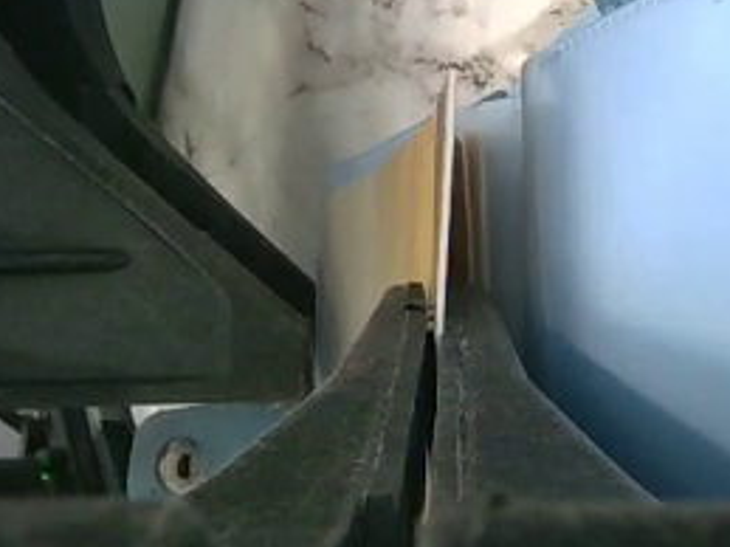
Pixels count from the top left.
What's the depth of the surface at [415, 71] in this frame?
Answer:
211 millimeters
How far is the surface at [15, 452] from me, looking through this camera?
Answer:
464 millimeters
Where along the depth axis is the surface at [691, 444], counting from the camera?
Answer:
106 millimeters
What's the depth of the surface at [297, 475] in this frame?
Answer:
88 millimeters
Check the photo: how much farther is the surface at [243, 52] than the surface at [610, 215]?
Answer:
191 millimeters
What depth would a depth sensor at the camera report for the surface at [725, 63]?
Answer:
106 millimeters
